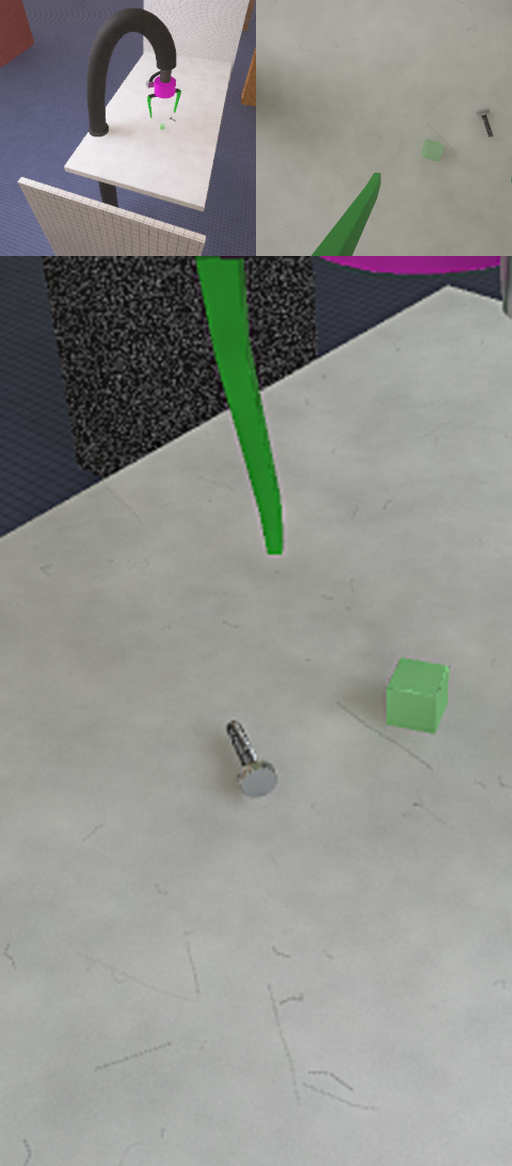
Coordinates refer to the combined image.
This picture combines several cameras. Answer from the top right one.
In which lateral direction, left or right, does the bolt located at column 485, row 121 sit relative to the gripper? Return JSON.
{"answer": "right"}
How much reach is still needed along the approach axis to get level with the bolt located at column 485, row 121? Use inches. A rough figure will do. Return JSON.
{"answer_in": 3}
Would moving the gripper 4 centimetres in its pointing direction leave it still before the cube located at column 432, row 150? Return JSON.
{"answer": true}
